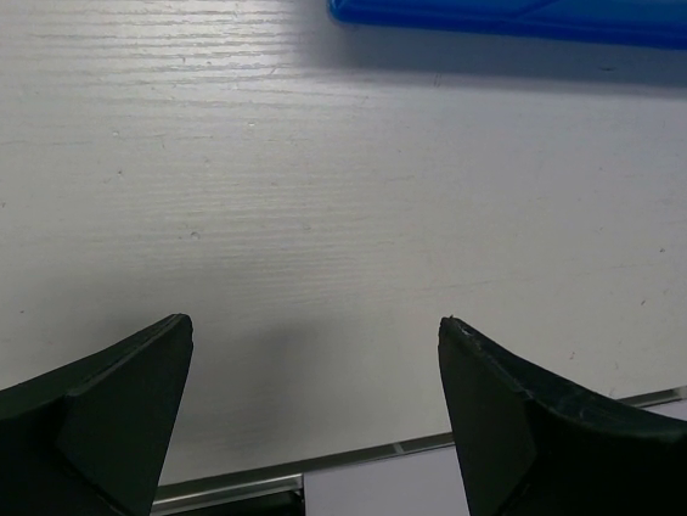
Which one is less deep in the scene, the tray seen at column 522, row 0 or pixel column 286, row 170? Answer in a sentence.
In this photo, of the tray seen at column 522, row 0 and pixel column 286, row 170, the one closer to the camera is the tray seen at column 522, row 0.

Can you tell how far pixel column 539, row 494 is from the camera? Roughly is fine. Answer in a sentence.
In this image, the depth of pixel column 539, row 494 is roughly 8 cm.

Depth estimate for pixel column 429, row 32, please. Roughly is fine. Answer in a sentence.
Looking through the camera, pixel column 429, row 32 is about 24 cm away.

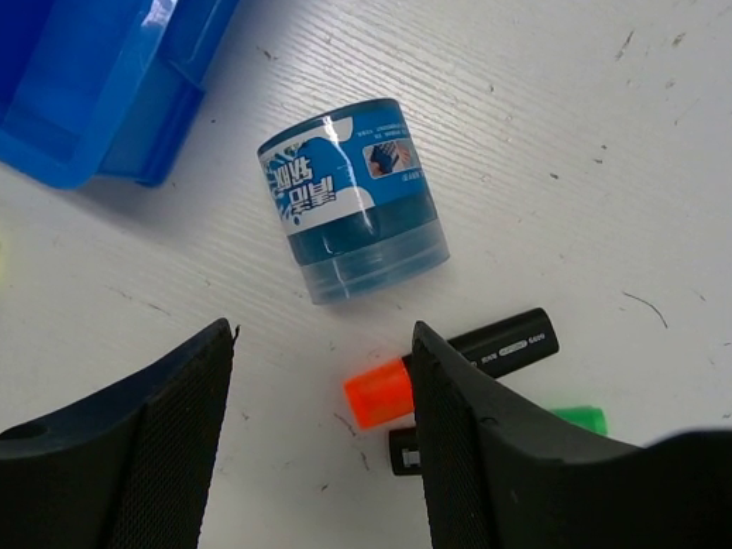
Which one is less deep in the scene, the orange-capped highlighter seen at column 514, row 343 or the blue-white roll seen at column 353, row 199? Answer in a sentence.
In this photo, of the orange-capped highlighter seen at column 514, row 343 and the blue-white roll seen at column 353, row 199, the one closer to the camera is the blue-white roll.

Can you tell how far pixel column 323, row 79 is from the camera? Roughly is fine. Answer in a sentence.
In this image, the depth of pixel column 323, row 79 is roughly 27 cm.

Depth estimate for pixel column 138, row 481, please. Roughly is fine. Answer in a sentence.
Looking through the camera, pixel column 138, row 481 is about 8 cm away.

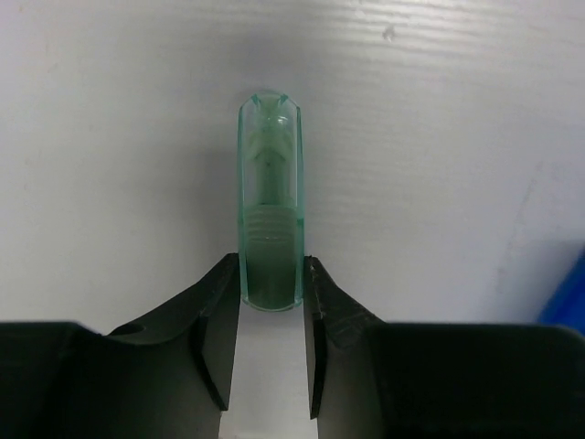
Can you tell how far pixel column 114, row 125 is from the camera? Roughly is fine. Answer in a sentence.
In this image, the depth of pixel column 114, row 125 is roughly 13 cm.

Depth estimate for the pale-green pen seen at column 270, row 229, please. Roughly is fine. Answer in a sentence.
Looking through the camera, the pale-green pen seen at column 270, row 229 is about 14 cm away.

